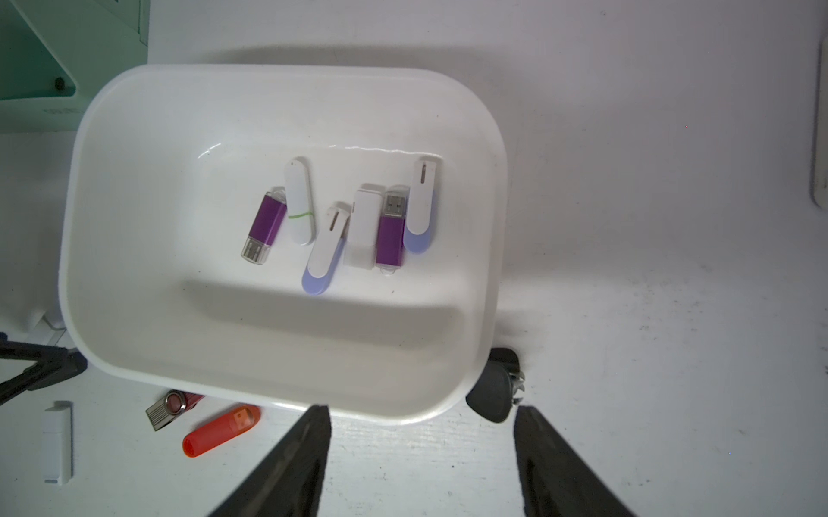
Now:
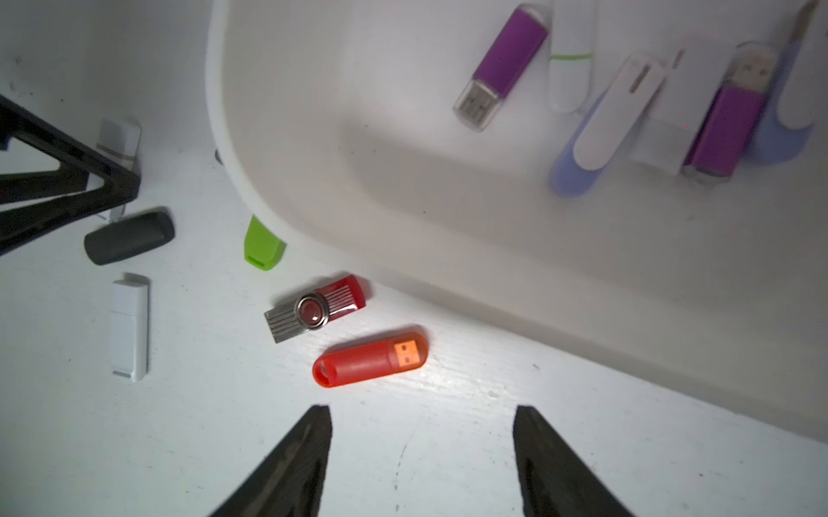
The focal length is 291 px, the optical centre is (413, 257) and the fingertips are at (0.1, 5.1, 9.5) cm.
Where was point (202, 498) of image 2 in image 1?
out of view
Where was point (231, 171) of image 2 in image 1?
[76, 342]
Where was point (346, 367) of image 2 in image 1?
[204, 439]
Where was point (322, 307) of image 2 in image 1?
[181, 398]
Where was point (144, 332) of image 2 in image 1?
[68, 443]
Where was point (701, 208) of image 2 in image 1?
[396, 285]
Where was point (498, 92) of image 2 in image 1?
[262, 242]
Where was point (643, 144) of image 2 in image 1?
[347, 257]
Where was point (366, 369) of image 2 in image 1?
[217, 437]
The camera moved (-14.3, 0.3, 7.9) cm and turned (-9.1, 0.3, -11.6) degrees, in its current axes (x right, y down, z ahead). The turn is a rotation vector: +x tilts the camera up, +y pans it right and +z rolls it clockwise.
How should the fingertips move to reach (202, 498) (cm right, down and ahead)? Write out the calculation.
Same point in image 1: out of view, so can't triangulate
Depth: about 18.0 cm
Right of the camera: about -13.1 cm
Down from the camera: about 14.0 cm
From the fingertips = (right, down, depth) - fingertips = (-13.1, 14.0, 18.0) - (0.1, 5.1, 9.5) = (-13.2, 8.9, 8.5) cm
Between the fingers? no
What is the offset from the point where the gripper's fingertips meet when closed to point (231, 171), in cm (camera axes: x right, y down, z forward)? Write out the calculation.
Same point in image 1: (76, 342)
Lens distortion: small
Corrected for the turn = (76, 342) rotated by (9.1, -0.3, 11.6) degrees = (72, 226)
Parallax in x = 72 - 231 = -159 px
Pixels from centre = 72 - 413 = -341 px
Depth = (focal length * move right - pixels from centre * move ahead) / parallax = (291 * (-14.3) - (-341) * 7.9) / (-159) = (-4161.3 - (-2693.9)) / (-159) = -1467.4 / (-159) = 9.2 cm
Right of the camera = (x - centre x) * depth / focal length = (231 - 413) * 9.2 / 291 = -5.8 cm
Down from the camera = (y - centre y) * depth / focal length = (171 - 257) * 9.2 / 291 = -2.7 cm
From the fingertips = (right, down, depth) - fingertips = (-5.8, -2.7, 9.2) - (0.1, 5.1, 9.5) = (-5.9, -7.8, -0.3) cm
Between the fingers? no
